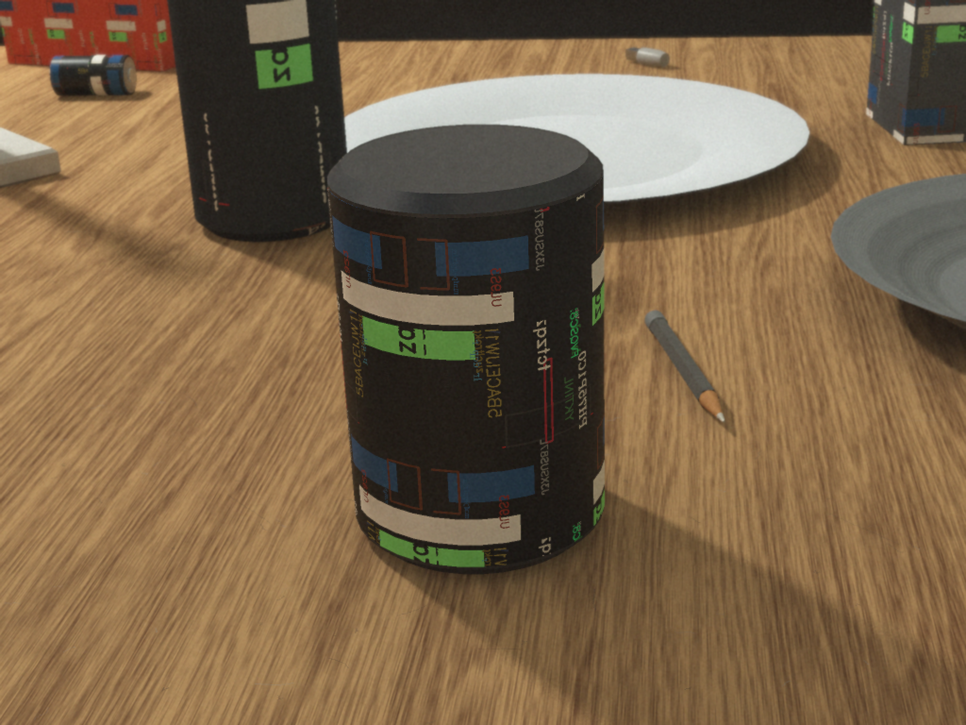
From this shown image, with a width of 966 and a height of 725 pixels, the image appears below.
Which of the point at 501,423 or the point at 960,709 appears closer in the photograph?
the point at 960,709

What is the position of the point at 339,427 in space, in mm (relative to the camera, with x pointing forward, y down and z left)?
(478, 22, 49)

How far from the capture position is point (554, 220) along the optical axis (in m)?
0.35

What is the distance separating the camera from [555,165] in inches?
14.37

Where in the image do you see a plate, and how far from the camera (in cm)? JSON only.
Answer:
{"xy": [615, 124], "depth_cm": 80.7}

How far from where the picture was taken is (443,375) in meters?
0.36

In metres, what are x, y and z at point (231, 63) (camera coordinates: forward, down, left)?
(0.615, -0.130, 0.110)

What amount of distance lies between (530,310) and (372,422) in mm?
56

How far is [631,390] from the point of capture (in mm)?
495

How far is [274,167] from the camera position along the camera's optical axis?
635mm

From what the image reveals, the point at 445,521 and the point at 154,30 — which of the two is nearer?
the point at 445,521

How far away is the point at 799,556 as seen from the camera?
0.39 meters

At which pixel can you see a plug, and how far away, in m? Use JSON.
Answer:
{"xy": [648, 57], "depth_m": 0.948}

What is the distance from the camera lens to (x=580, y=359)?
0.38 meters

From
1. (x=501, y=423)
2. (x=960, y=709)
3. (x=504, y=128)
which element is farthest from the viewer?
(x=504, y=128)

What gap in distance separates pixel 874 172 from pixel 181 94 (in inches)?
13.62

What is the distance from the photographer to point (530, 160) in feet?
1.21

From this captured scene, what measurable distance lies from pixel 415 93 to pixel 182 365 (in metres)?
0.36

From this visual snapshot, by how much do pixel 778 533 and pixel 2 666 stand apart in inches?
8.44
